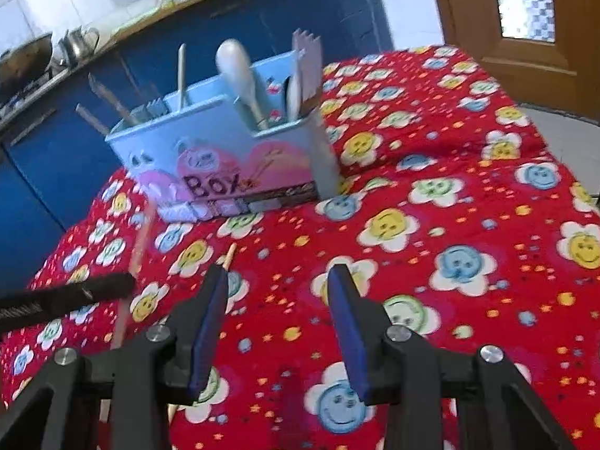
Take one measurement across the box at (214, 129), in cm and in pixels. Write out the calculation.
Physical size ≈ 12.8 cm
Opposite edges: (198, 82), (243, 213)
Size in pixels = √((243 − 198)² + (213 − 82)²) = 139 px
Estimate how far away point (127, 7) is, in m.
1.067
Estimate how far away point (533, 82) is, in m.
1.007
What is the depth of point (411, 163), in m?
0.274
